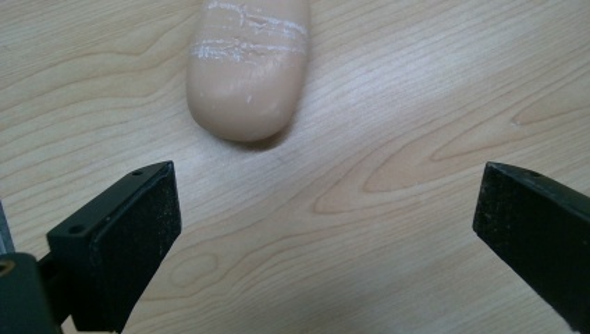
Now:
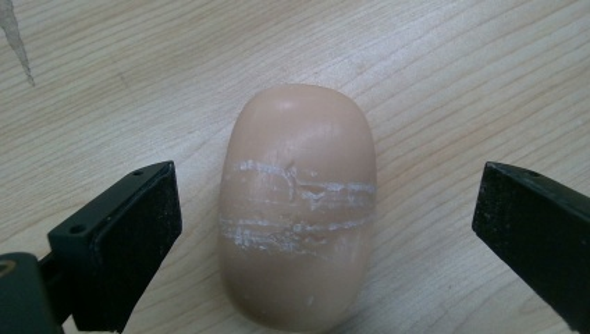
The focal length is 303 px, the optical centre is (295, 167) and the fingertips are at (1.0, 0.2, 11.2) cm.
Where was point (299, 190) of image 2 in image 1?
[247, 20]
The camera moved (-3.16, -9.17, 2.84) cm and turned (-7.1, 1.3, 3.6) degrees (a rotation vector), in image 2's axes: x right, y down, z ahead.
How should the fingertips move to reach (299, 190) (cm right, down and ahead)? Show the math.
Match in image 1: (247, 20)
Lens distortion: small
With the camera's turn undone = (247, 20) rotated by (7.1, -1.3, -3.6) degrees = (225, -26)
Parallax in y = -26 - 190 = -216 px
Pixels from centre = -26 - 167 = -193 px
Depth = (focal length * move down - pixels from centre * move ahead) / parallax = (303 * (-9.17) - (-193) * 2.84) / (-216) = (-2778.51 - (-548.12)) / (-216) = -2230.39 / (-216) = 10.3 cm
Right of the camera = (x - centre x) * depth / focal length = (299 - 295) * 10.3 / 303 = 0.1 cm
Down from the camera = (y - centre y) * depth / focal length = (190 - 167) * 10.3 / 303 = 0.8 cm
From the fingertips = (right, down, depth) - fingertips = (0.1, 0.8, 10.3) - (1.0, 0.2, 11.2) = (-0.9, 0.6, -0.9) cm
If I closed now, would that point be between the fingertips? yes
